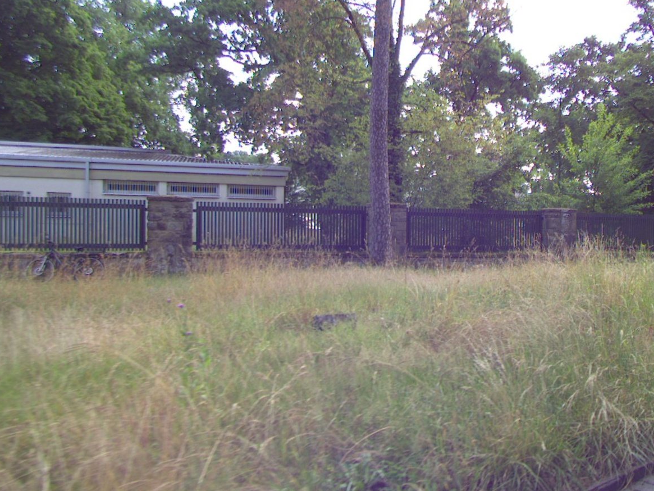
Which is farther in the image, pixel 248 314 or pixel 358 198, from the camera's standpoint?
pixel 358 198

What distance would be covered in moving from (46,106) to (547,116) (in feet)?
104

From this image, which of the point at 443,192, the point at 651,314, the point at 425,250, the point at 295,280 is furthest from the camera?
the point at 443,192

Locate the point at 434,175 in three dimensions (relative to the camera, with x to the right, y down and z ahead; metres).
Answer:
(3.64, -2.25, 18.40)

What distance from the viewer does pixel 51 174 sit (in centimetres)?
2289

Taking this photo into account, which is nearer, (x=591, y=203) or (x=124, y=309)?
(x=124, y=309)

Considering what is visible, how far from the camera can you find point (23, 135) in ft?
107

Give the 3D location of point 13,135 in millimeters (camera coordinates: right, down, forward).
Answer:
(-16761, -5779, 32082)

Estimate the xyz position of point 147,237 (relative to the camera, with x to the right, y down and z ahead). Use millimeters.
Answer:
(-4601, -212, 15091)

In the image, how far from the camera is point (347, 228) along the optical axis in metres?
18.4

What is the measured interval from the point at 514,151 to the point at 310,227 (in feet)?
26.7

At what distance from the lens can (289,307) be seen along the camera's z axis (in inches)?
253

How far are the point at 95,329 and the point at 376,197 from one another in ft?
33.1

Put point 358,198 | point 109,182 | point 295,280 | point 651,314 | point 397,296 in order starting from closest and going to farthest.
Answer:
1. point 651,314
2. point 397,296
3. point 295,280
4. point 358,198
5. point 109,182

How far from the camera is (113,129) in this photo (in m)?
34.5

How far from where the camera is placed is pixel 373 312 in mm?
7063

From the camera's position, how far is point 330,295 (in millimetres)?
7703

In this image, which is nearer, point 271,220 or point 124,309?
point 124,309

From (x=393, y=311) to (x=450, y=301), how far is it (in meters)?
0.68

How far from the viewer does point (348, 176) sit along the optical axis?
20.5 meters

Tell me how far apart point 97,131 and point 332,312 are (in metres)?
30.5

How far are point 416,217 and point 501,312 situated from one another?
10.4 meters

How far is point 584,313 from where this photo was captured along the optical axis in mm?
5799
